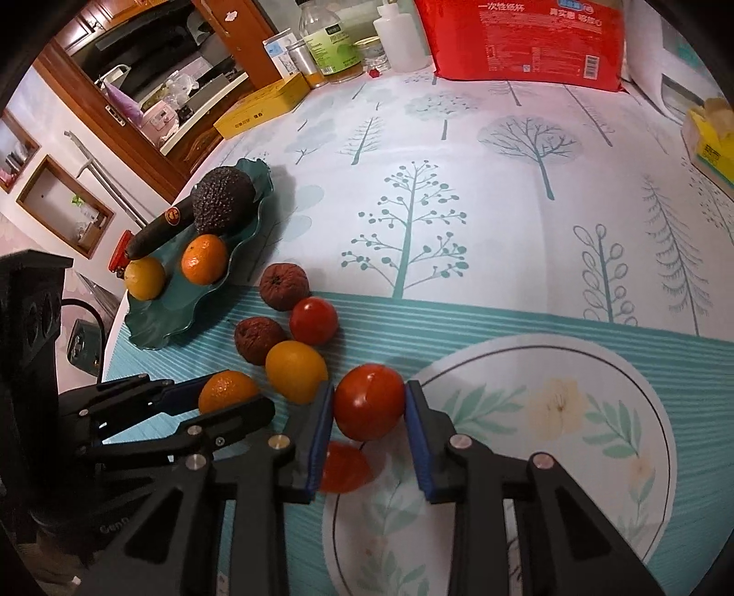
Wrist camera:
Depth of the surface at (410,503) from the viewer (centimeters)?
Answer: 11.3 cm from the camera.
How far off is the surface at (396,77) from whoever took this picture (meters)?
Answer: That's 0.309 m.
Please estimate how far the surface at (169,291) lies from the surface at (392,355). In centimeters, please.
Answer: Just about 25.9 cm.
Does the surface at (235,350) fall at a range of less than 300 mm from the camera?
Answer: Yes
